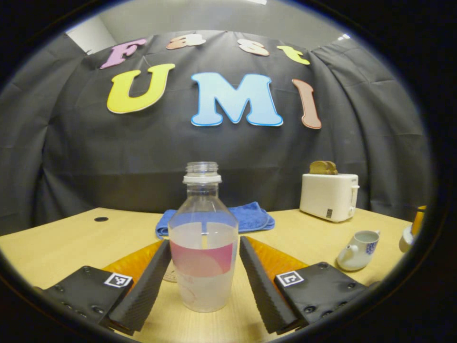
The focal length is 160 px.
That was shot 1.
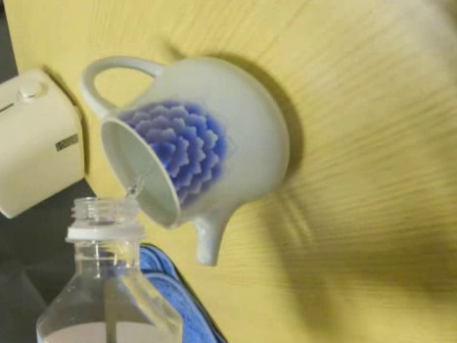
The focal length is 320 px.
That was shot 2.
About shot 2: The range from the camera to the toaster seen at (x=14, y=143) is 0.305 meters.
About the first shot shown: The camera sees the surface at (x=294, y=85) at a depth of 0.622 meters.
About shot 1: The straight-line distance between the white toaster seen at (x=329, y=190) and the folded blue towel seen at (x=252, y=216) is 0.286 meters.
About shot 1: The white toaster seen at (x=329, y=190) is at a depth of 0.437 meters.
